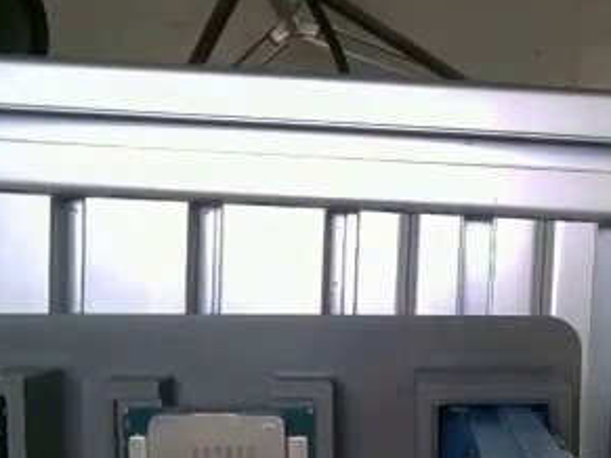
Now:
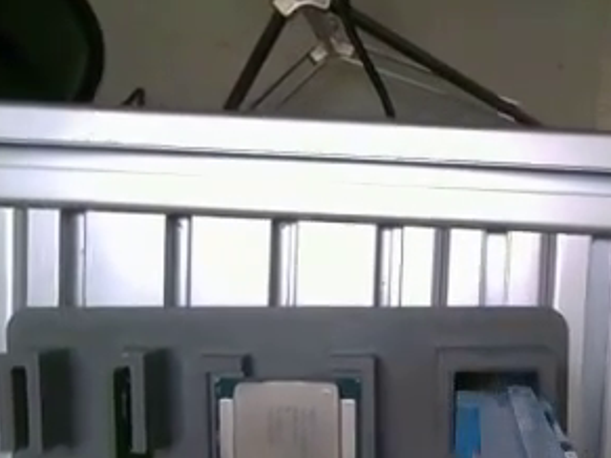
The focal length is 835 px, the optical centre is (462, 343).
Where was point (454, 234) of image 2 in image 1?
[424, 221]
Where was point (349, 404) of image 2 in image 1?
[300, 443]
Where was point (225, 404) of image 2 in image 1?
[137, 443]
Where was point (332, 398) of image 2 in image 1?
[277, 434]
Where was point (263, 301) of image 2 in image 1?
[180, 308]
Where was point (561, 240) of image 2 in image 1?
[560, 229]
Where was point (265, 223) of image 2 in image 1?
[181, 207]
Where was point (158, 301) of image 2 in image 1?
[42, 307]
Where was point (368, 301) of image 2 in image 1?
[316, 308]
